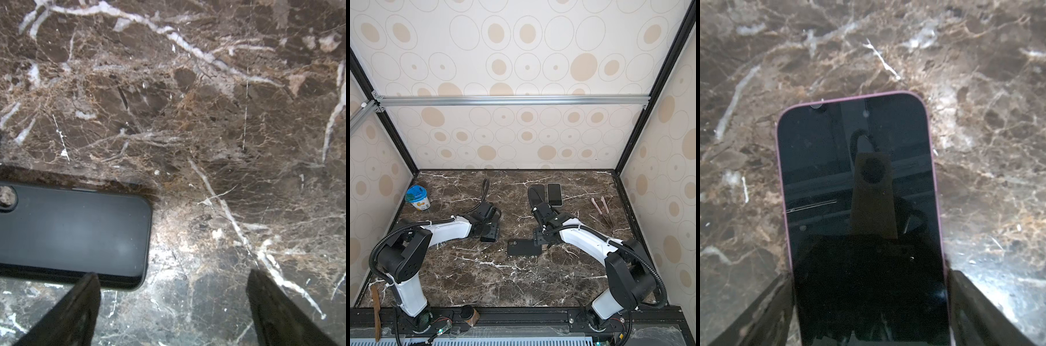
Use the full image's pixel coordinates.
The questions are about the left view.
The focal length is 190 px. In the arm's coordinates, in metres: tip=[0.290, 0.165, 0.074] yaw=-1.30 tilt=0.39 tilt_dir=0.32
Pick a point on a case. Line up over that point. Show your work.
Case: pixel (54, 233)
Where the gripper would land: (174, 231)
Gap right in the image: about -0.098 m
Gap up in the image: about -0.001 m
Image right, in the arm's axes = (cos(yaw), sin(yaw)) = (cos(-1.30), sin(-1.30)) = (0.267, -0.964)
Image up, in the arm's axes = (-sin(yaw), cos(yaw)) = (0.964, 0.267)
Move = gap right * image right + gap up * image up = -0.098 * (0.267, -0.964) + (-0.001) * (0.964, 0.267) = (-0.027, 0.094) m
Target = tip + move = (0.290, 0.165) + (-0.027, 0.094) = (0.263, 0.259) m
Length of the move = sqrt((-0.027)^2 + 0.094^2) = 0.098 m
Already lined up (within 0.02 m)? 0.098 >= 0.02, so no
